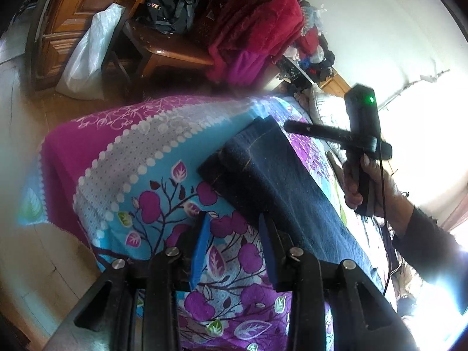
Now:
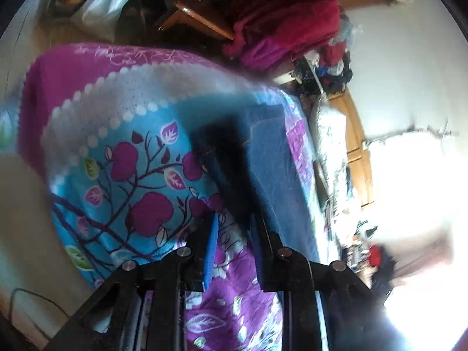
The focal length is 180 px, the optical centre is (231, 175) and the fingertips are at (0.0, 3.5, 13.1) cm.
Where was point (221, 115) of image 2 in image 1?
[218, 143]
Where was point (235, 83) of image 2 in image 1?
[226, 109]
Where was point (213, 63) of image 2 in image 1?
[200, 97]
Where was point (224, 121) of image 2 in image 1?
[220, 152]
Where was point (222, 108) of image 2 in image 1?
[219, 137]
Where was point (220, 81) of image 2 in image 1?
[211, 112]
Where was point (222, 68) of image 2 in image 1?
[210, 98]
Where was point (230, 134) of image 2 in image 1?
[227, 164]
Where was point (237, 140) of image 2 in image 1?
[237, 166]
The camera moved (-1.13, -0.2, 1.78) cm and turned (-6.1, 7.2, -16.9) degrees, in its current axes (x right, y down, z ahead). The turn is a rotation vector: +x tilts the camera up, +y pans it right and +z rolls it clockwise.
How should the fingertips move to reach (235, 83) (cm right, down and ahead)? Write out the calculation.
In image 1: (226, 109)
Lens distortion: small
Corrected for the turn = (226, 109) rotated by (6.1, -7.2, 16.9) degrees = (226, 84)
Parallax in x = 226 - 235 = -9 px, too small to triangulate
Estimated depth ≈ 20.7 cm
Right of the camera ≈ 0.5 cm
Down from the camera ≈ -11.7 cm
From the fingertips = (right, down, depth) - fingertips = (0.5, -11.7, 20.7) - (0.0, 3.5, 13.1) = (0.5, -15.2, 7.6) cm
Between the fingers? no
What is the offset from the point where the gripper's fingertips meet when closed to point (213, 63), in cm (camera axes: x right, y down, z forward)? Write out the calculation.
In image 1: (200, 97)
Lens distortion: too large to triangulate
Estimated depth ≈ 18.6 cm
Right of the camera ≈ -2.3 cm
Down from the camera ≈ -13.6 cm
From the fingertips = (right, down, depth) - fingertips = (-2.3, -13.6, 18.6) - (0.0, 3.5, 13.1) = (-2.3, -17.1, 5.5) cm
Between the fingers? no
